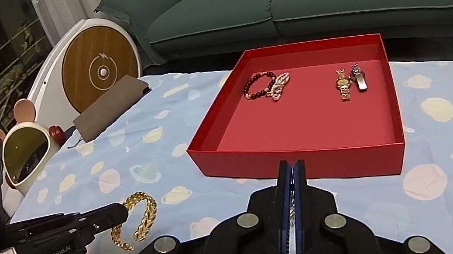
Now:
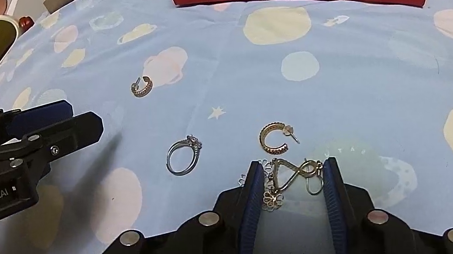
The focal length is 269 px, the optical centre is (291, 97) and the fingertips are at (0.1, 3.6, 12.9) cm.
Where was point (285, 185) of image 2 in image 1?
out of view
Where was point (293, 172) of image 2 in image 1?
out of view
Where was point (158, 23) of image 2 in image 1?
[193, 188]
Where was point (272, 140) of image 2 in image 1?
out of view
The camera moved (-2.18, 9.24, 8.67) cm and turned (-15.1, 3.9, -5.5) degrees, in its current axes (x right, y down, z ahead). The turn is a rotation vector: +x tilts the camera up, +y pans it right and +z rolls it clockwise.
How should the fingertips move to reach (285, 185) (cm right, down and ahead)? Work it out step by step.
Same point in image 1: out of view, so can't triangulate
Estimated depth ≈ 12.5 cm
Right of the camera = (x - centre x) × depth / focal length = (285 - 291) × 12.5 / 269 = -0.3 cm
Down from the camera = (y - centre y) × depth / focal length = (185 - 97) × 12.5 / 269 = 4.1 cm
Offset = (right, down, depth) - fingertips = (-0.3, 4.1, 12.5) - (0.1, 3.6, 12.9) = (-0.4, 0.5, -0.4) cm
If I closed now, would that point be between the fingertips? yes
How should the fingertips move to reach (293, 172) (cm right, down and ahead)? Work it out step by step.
Same point in image 1: out of view, so can't triangulate
Estimated depth ≈ 12.8 cm
Right of the camera = (x - centre x) × depth / focal length = (293 - 291) × 12.8 / 269 = 0.1 cm
Down from the camera = (y - centre y) × depth / focal length = (172 - 97) × 12.8 / 269 = 3.6 cm
Offset = (right, down, depth) - fingertips = (0.1, 3.6, 12.8) - (0.1, 3.6, 12.9) = (0.0, 0.0, -0.1) cm
If I closed now, would that point be between the fingertips? yes
